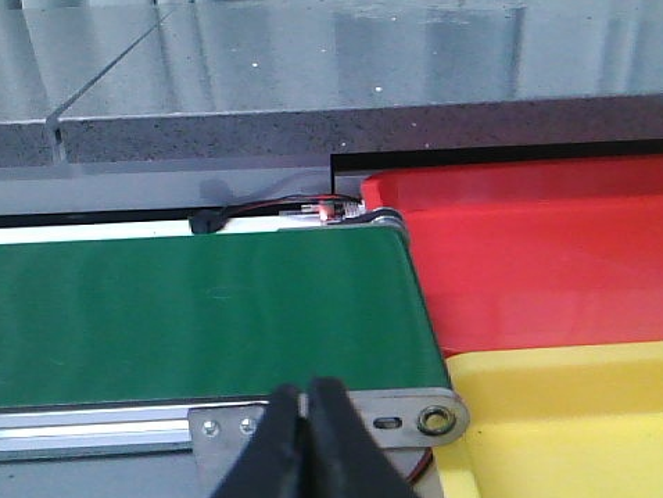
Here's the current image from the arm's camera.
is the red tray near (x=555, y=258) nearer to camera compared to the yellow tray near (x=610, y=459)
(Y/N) N.
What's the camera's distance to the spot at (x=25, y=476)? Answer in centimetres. About 31.4 centimetres.
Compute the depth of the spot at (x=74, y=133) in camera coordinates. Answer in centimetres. About 54.1 centimetres.
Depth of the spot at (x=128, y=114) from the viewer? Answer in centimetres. About 54.4 centimetres.
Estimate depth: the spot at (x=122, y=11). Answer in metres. About 0.994 metres.
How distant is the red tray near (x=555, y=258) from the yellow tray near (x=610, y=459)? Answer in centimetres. About 20.4 centimetres.
